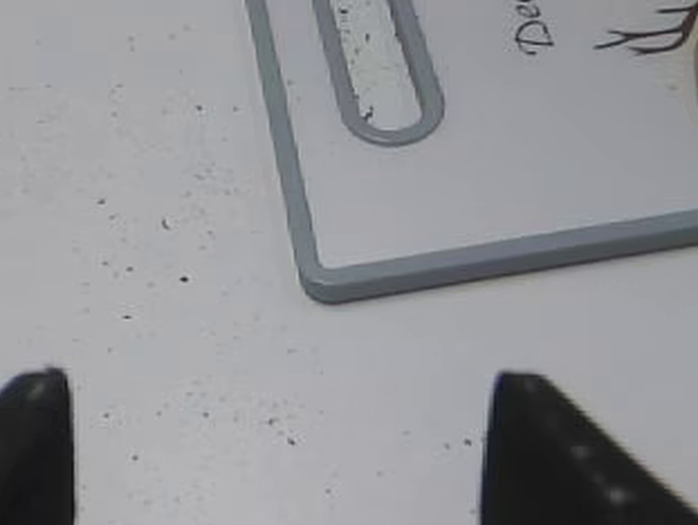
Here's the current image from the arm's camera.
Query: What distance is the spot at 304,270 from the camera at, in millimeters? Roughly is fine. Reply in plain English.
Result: It's roughly 376 mm from the lens.
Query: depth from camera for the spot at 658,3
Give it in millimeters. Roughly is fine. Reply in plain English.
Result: Maybe 435 mm.
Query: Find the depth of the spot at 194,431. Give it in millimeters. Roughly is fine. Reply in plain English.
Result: It's about 351 mm away.
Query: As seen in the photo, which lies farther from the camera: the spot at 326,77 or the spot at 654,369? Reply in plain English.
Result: It's the spot at 326,77.
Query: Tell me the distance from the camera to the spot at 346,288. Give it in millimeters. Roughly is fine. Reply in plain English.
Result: Estimated at 372 mm.
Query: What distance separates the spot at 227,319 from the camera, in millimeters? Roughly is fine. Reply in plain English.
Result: The camera is 372 mm from the spot at 227,319.
